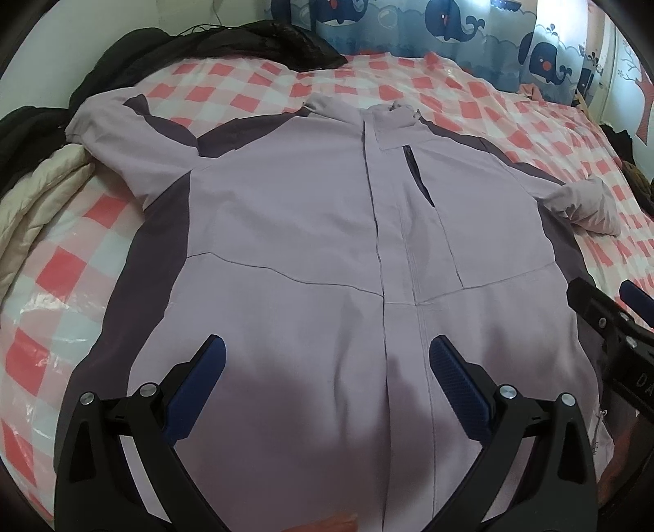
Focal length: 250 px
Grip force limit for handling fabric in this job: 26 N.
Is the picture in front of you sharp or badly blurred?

Mostly sharp.

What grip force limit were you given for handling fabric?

The grip force limit is 26 N.

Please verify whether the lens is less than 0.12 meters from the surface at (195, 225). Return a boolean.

false

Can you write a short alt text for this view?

A pale lilac jacket with dark grey panels lies spread out on a checked cover, with two black grippers reaching in from below and the right.

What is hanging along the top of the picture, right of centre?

It is a light blue curtain with a pattern of dark blue whales.

